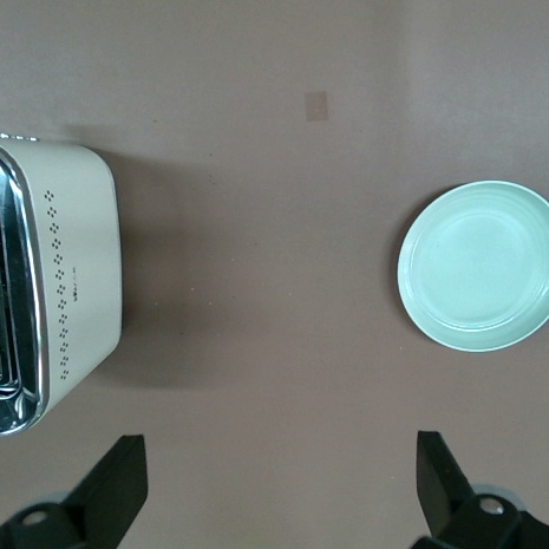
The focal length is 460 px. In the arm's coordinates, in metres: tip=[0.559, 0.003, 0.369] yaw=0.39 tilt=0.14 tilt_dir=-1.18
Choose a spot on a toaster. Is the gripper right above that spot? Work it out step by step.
Toaster: at (14, 283)
Going straight down, the gripper lands at: (303, 249)
Error right in the picture ≈ -0.220 m
Error up in the picture ≈ 0.012 m, after correcting for the viewing angle (in raw pixels, the point is below the landing spot)
Picture right, in the arm's axes = (cos(yaw), sin(yaw)) = (cos(0.39), sin(0.39)) = (0.925, 0.380)
Picture up, in the arm's axes = (-sin(yaw), cos(yaw)) = (-0.380, 0.925)
Move = error right · picture right + error up · picture up = -0.220 · (0.925, 0.380) + 0.012 · (-0.380, 0.925) = (-0.208, -0.073) m
Target = tip + move = (0.559, 0.003) + (-0.208, -0.073) = (0.351, -0.070) m
Distance to move = √((-0.208)² + (-0.073)²) = 0.220 m
Lined up (within 0.02 m)? 0.220 ≥ 0.02, so no
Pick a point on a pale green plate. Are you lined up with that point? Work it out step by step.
Pale green plate: at (484, 266)
Going straight down, the gripper lands at: (303, 249)
Error right in the picture ≈ 0.210 m
Error up in the picture ≈ -0.024 m
Picture right, in the arm's axes = (cos(yaw), sin(yaw)) = (cos(0.39), sin(0.39)) = (0.925, 0.380)
Picture up, in the arm's axes = (-sin(yaw), cos(yaw)) = (-0.380, 0.925)
Move = error right · picture right + error up · picture up = 0.210 · (0.925, 0.380) + (-0.024) · (-0.380, 0.925) = (0.203, 0.058) m
Target = tip + move = (0.559, 0.003) + (0.203, 0.058) = (0.762, 0.061) m
Distance to move = √(0.203² + 0.058²) = 0.211 m
Lined up (within 0.02 m)? 0.211 ≥ 0.02, so no
